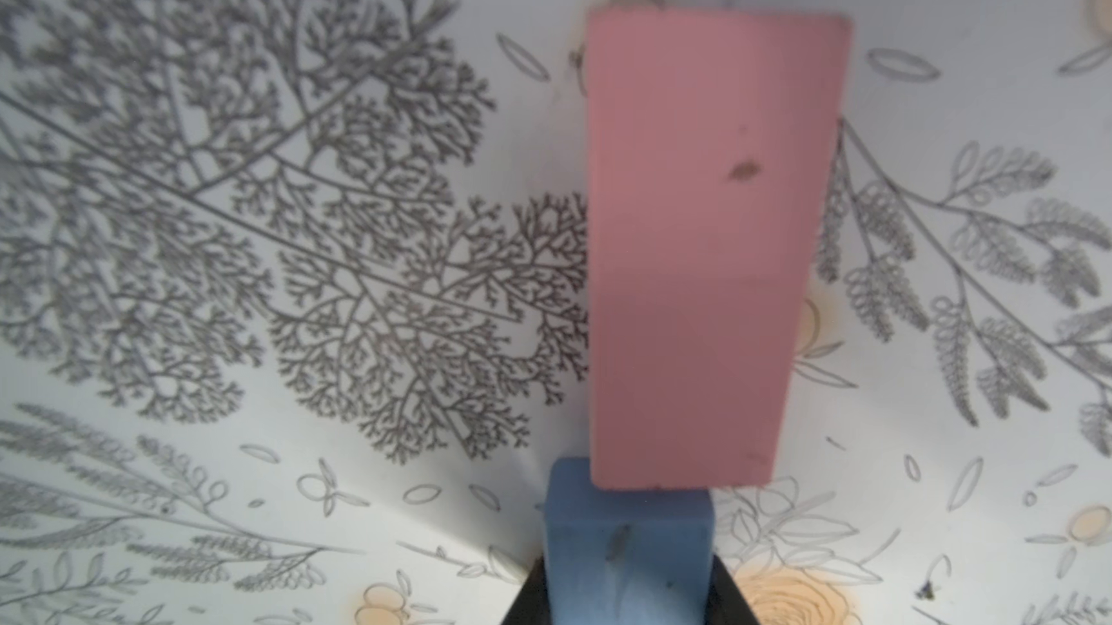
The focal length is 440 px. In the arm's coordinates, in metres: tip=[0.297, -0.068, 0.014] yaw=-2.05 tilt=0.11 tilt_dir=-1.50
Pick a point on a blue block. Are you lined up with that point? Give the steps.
Blue block: at (626, 614)
Where the gripper would land: (621, 573)
Offset right in the picture ≈ 0.000 m
Offset up in the picture ≈ 0.009 m (measured in the arm's xy plane; from this camera angle, the point appears below the landing spot)
Picture right, in the arm's axes = (cos(yaw), sin(yaw)) = (cos(-2.05), sin(-2.05)) = (-0.461, -0.887)
Picture up, in the arm's axes = (-sin(yaw), cos(yaw)) = (0.887, -0.461)
Move = offset right · picture right + offset up · picture up = 0.000 · (-0.461, -0.887) + 0.009 · (0.887, -0.461) = (0.008, -0.004) m
Goal = tip + move = (0.297, -0.068) + (0.008, -0.004) = (0.305, -0.072) m
Length of the move = √(0.008² + (-0.004)²) = 0.009 m
Lined up (within 0.02 m)? 0.009 < 0.02, so yes
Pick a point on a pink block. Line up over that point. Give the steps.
Pink block: at (706, 245)
Where the gripper would land: (621, 573)
Offset right in the picture ≈ 0.010 m
Offset up in the picture ≈ 0.072 m
Picture right, in the arm's axes = (cos(yaw), sin(yaw)) = (cos(-2.05), sin(-2.05)) = (-0.461, -0.887)
Picture up, in the arm's axes = (-sin(yaw), cos(yaw)) = (0.887, -0.461)
Move = offset right · picture right + offset up · picture up = 0.010 · (-0.461, -0.887) + 0.072 · (0.887, -0.461) = (0.059, -0.042) m
Goal = tip + move = (0.297, -0.068) + (0.059, -0.042) = (0.356, -0.110) m
Length of the move = √(0.059² + (-0.042)²) = 0.072 m
Lined up before the move (within 0.02 m)? 0.072 ≥ 0.02, so no
